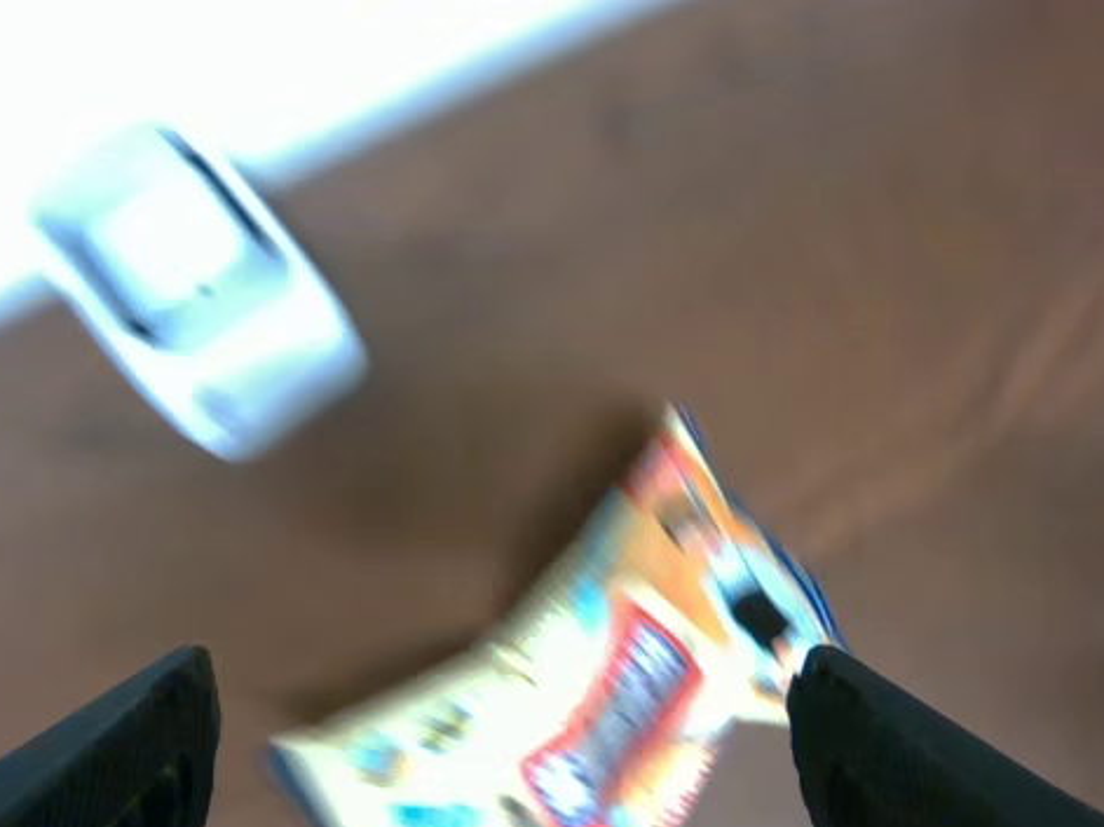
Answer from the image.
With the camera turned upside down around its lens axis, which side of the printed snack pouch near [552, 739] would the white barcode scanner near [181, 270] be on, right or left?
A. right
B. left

A

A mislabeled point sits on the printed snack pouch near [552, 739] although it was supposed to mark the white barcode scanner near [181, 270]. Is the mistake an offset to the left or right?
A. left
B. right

B

